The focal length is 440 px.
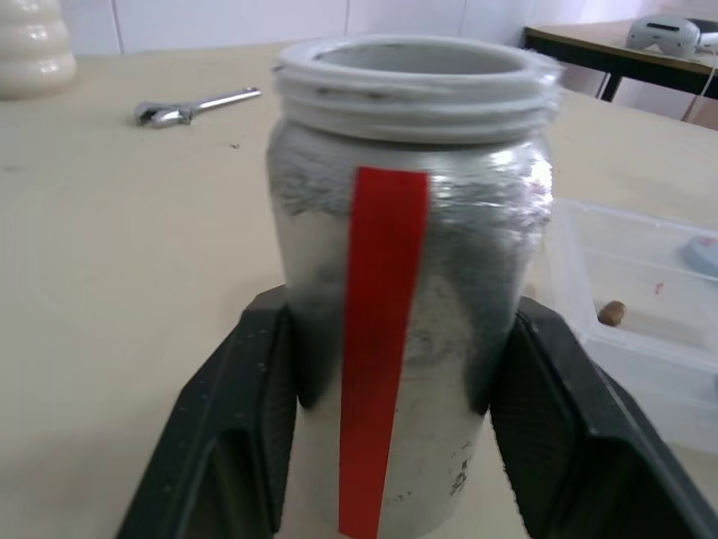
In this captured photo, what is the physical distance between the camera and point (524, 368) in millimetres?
72

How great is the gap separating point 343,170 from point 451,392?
4.1 centimetres

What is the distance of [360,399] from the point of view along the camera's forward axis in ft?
0.241

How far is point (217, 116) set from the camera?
1.326 feet

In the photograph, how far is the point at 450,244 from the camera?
6.1cm

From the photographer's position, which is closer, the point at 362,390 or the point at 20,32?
the point at 362,390

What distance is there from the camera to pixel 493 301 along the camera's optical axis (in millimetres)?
68

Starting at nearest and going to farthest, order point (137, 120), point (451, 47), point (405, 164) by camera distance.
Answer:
point (405, 164), point (451, 47), point (137, 120)

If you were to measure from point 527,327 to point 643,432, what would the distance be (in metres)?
0.022

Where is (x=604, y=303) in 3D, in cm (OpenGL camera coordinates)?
(12.3, -1.8, -22.1)

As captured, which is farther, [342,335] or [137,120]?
[137,120]

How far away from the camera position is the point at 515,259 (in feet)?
0.217

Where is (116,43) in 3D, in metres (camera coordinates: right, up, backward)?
(-0.304, 0.281, -0.552)

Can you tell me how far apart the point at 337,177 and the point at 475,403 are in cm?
4.8

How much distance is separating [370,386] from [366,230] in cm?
2.7

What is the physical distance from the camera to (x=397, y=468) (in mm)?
82

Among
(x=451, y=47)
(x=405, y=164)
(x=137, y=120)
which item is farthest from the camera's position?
(x=137, y=120)

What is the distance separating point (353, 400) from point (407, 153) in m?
0.041

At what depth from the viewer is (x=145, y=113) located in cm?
36.6

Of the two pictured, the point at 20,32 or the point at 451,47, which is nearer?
the point at 451,47

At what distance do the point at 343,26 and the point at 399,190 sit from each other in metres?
0.853

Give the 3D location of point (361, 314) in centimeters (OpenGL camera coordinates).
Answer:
(0.0, -0.7, -6.5)

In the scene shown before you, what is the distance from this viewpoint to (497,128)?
6.1cm
